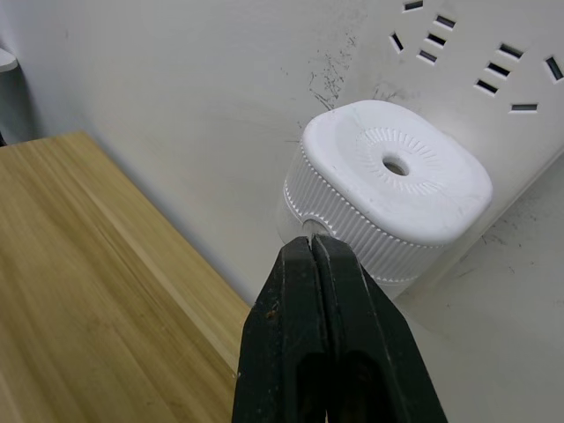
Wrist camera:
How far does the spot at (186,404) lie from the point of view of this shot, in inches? About 10.7 inches
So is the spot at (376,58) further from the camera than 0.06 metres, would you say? Yep
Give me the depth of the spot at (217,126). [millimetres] About 300 millimetres
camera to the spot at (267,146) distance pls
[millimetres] About 261 millimetres
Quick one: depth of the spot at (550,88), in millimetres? About 112 millimetres
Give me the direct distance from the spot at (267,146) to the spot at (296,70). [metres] About 0.065 metres
